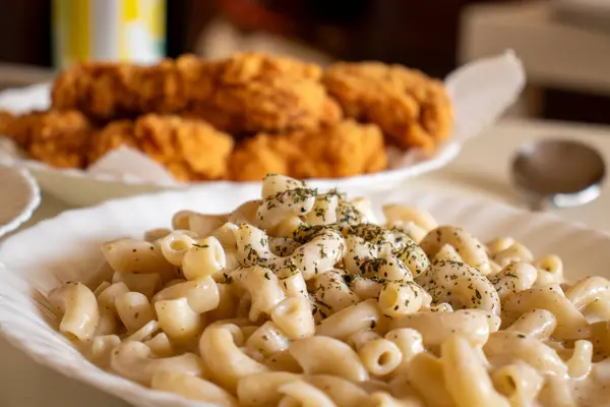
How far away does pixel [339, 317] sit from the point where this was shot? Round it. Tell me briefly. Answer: Pixel [339, 317] sits about 40 cm away.
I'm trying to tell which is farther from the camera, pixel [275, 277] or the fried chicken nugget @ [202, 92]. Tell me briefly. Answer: That would be the fried chicken nugget @ [202, 92].
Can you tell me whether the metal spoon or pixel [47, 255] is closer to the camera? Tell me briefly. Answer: It's pixel [47, 255].
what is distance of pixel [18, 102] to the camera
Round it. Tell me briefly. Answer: It's 65 cm away.
